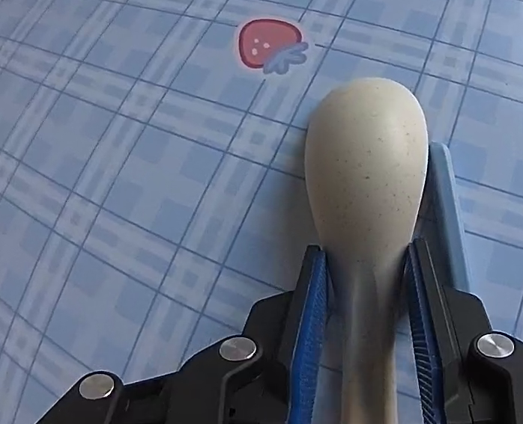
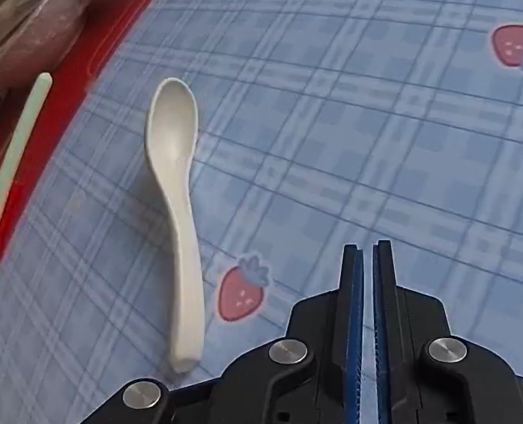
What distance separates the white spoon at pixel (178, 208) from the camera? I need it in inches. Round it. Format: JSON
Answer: {"value_in": 9}
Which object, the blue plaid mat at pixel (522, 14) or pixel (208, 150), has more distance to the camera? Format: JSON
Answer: {"value": "pixel (208, 150)"}
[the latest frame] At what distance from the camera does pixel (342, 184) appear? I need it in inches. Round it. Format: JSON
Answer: {"value_in": 7}
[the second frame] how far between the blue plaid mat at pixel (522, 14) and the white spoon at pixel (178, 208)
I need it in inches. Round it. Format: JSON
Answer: {"value_in": 7}
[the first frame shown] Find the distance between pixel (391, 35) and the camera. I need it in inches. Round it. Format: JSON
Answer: {"value_in": 6}
